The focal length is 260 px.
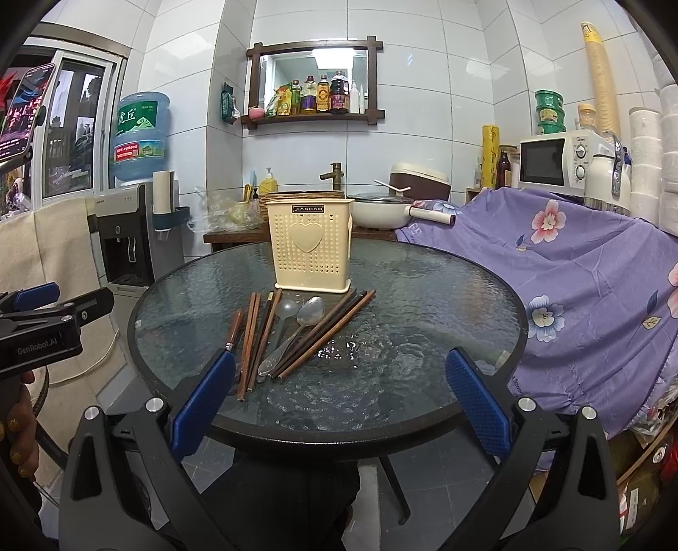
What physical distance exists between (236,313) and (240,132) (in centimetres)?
128.9

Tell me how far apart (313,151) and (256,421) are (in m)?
1.360

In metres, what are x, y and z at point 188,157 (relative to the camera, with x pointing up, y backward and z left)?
(0.515, -0.941, 0.667)

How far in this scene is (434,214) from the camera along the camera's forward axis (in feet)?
2.936

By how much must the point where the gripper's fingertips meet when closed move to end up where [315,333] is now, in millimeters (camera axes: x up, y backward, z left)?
(-39, -192, 29)

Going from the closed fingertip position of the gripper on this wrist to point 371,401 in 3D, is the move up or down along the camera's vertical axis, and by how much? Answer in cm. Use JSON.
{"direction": "down", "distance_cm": 8.2}

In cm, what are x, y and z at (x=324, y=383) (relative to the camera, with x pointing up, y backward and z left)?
(-11.1, -24.5, 1.4)

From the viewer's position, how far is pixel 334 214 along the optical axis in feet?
1.322

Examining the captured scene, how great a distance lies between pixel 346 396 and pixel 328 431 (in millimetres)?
46

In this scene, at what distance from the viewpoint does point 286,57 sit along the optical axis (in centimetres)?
110.2

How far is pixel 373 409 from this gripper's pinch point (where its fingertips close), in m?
0.123

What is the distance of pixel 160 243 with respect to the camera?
0.895 m

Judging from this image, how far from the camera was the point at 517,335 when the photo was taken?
299mm

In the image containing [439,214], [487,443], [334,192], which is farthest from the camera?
[334,192]

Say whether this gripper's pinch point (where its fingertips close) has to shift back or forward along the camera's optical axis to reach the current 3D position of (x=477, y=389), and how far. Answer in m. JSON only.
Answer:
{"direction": "back", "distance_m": 0.053}

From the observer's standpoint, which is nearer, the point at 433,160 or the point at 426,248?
the point at 426,248

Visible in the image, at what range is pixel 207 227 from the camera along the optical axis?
1.000m

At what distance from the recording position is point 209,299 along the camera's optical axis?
1.385ft

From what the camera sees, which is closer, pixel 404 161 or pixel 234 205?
pixel 234 205

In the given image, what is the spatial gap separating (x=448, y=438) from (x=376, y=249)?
0.792 meters

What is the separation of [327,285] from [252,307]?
0.448ft

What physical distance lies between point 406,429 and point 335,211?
320 mm

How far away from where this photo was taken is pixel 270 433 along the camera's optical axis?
0.576ft

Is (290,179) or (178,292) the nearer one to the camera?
(178,292)

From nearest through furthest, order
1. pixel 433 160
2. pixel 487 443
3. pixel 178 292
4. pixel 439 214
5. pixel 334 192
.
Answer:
pixel 487 443 → pixel 178 292 → pixel 439 214 → pixel 334 192 → pixel 433 160

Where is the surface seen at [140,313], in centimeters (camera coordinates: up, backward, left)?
(-7.0, -35.4, 34.4)

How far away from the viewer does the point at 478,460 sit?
0.679m
